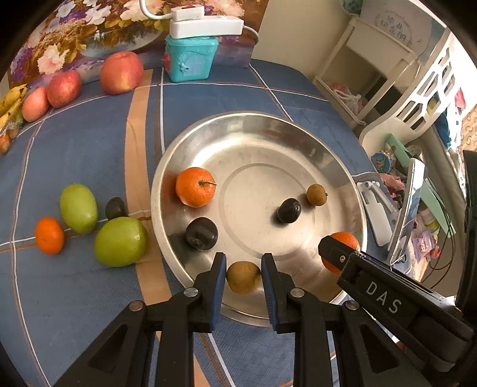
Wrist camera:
Q: Real-world size check: the small brown kiwi-like fruit at 317,195 or the orange at 196,184, which is smaller?
A: small brown kiwi-like fruit
Q: Which horizontal direction does the teal box at 187,57 take toward the small brown kiwi-like fruit at 317,195 in this image, right or left?
A: right
Q: Which horizontal direction does the small brown kiwi-like fruit at 317,195 take toward the orange at 196,184 in this image, right or left?
A: left
Q: which way should the green fruit at 121,241 move sideways to be horizontally centered in the image? one word please.
A: right
Q: Against the green fruit at 121,241 as a reference, what is the depth of the teal box at 187,57 relative to the camera? Answer farther or closer.
A: farther
